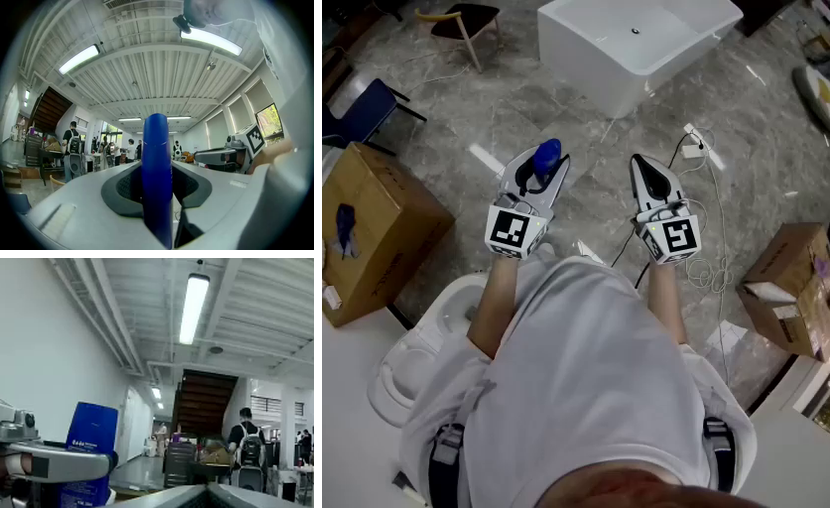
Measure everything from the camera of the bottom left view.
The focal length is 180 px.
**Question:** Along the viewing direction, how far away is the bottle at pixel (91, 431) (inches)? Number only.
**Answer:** 8.0

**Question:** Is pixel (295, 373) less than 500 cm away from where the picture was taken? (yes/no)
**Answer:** Yes.

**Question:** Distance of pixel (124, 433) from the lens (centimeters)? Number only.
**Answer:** 468.4

